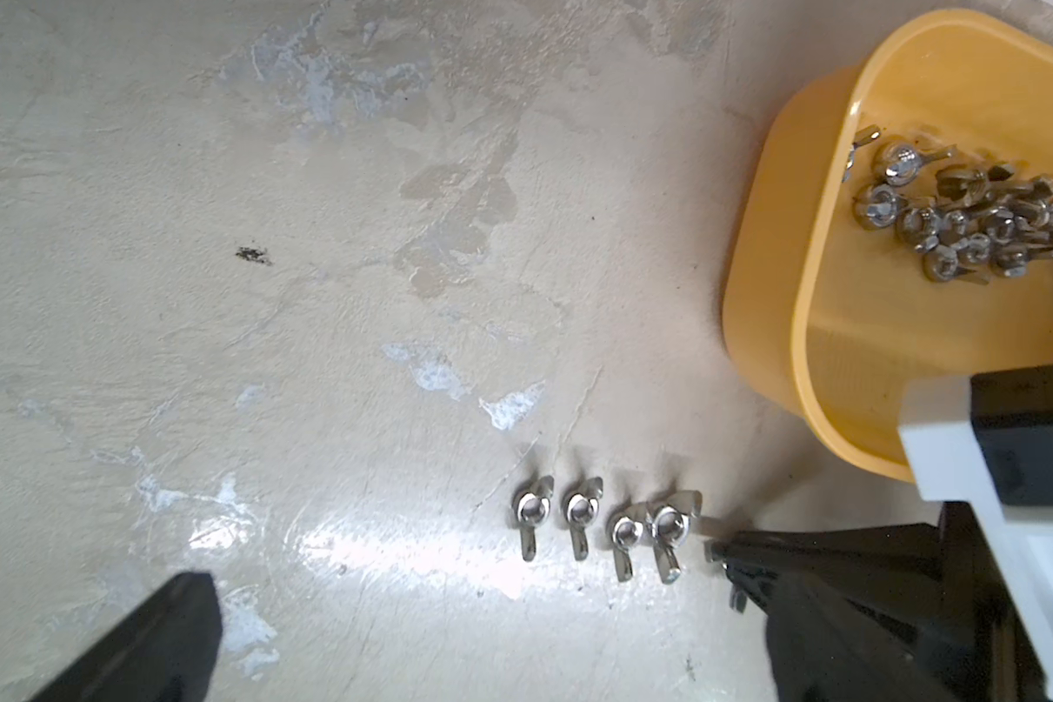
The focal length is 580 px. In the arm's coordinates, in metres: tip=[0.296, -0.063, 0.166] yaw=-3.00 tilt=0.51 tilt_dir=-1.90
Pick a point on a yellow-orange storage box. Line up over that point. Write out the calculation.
Yellow-orange storage box: pixel (802, 308)
Where the gripper would land: (411, 392)
Gap right in the picture ≈ 0.128 m
Gap up in the picture ≈ 0.036 m
Picture right, in the arm's axes = (cos(yaw), sin(yaw)) = (cos(-3.00), sin(-3.00)) = (-0.990, -0.141)
Picture up, in the arm's axes = (-sin(yaw), cos(yaw)) = (0.141, -0.990)
Move = gap right · picture right + gap up · picture up = 0.128 · (-0.990, -0.141) + 0.036 · (0.141, -0.990) = (-0.122, -0.054) m
Target = tip + move = (0.296, -0.063) + (-0.122, -0.054) = (0.174, -0.117) m
Distance to move = √((-0.122)² + (-0.054)²) = 0.133 m
Lined up before moving (within 0.02 m)? 0.133 ≥ 0.02, so no
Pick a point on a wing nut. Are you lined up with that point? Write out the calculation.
Wing nut: pixel (670, 527)
Where the gripper would land: (411, 392)
Gap right in the picture ≈ 0.117 m
Gap up in the picture ≈ -0.063 m
Picture right, in the arm's axes = (cos(yaw), sin(yaw)) = (cos(-3.00), sin(-3.00)) = (-0.990, -0.141)
Picture up, in the arm's axes = (-sin(yaw), cos(yaw)) = (0.141, -0.990)
Move = gap right · picture right + gap up · picture up = 0.117 · (-0.990, -0.141) + (-0.063) · (0.141, -0.990) = (-0.125, 0.046) m
Target = tip + move = (0.296, -0.063) + (-0.125, 0.046) = (0.171, -0.017) m
Distance to move = √((-0.125)² + 0.046²) = 0.133 m
Lined up (within 0.02 m)? 0.133 ≥ 0.02, so no
